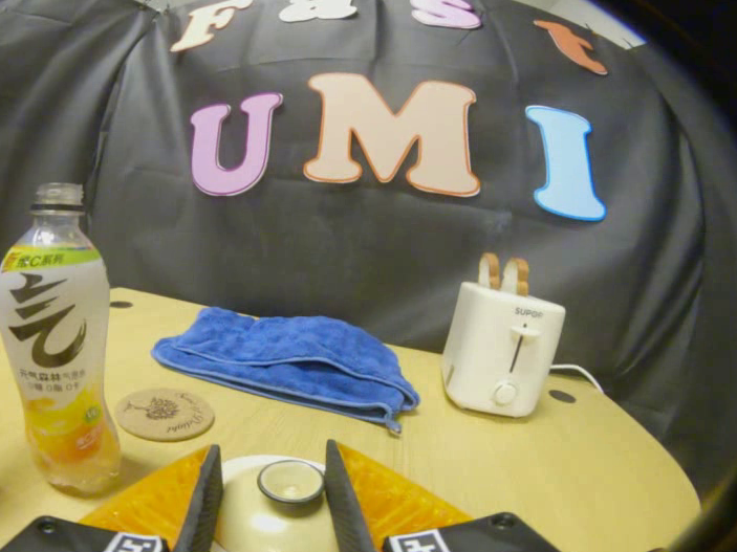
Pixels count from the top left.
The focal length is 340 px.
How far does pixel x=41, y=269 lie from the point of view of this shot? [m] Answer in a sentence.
Pixel x=41, y=269 appears at a camera distance of 0.102 metres.
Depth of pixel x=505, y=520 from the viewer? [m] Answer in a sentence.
The range from the camera to pixel x=505, y=520 is 0.067 metres.
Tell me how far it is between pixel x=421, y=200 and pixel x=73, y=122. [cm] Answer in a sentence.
The estimated distance from pixel x=73, y=122 to pixel x=421, y=200 is 111.3 centimetres.
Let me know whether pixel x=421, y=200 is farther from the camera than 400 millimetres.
yes
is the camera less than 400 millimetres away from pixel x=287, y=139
no
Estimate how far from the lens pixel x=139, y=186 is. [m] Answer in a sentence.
The camera is separated from pixel x=139, y=186 by 0.836 metres.
